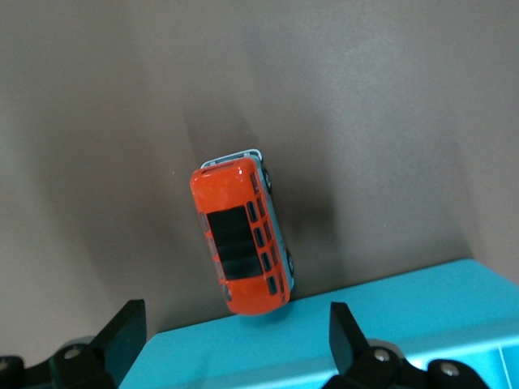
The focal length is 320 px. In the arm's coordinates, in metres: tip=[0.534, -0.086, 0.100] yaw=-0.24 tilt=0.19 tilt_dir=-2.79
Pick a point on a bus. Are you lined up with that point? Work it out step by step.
Bus: pixel (242, 237)
Where the gripper would land: (256, 268)
Gap right in the picture ≈ -0.009 m
Gap up in the picture ≈ 0.021 m
Picture right, in the arm's axes = (cos(yaw), sin(yaw)) = (cos(-0.24), sin(-0.24)) = (0.971, -0.238)
Picture up, in the arm's axes = (-sin(yaw), cos(yaw)) = (0.238, 0.971)
Move = gap right × picture right + gap up × picture up = -0.009 × (0.971, -0.238) + 0.021 × (0.238, 0.971) = (-0.004, 0.023) m
Target = tip + move = (0.534, -0.086) + (-0.004, 0.023) = (0.530, -0.063) m
Distance to move = √((-0.004)² + 0.023²) = 0.023 m
Lined up (within 0.02 m)? 0.023 ≥ 0.02, so no
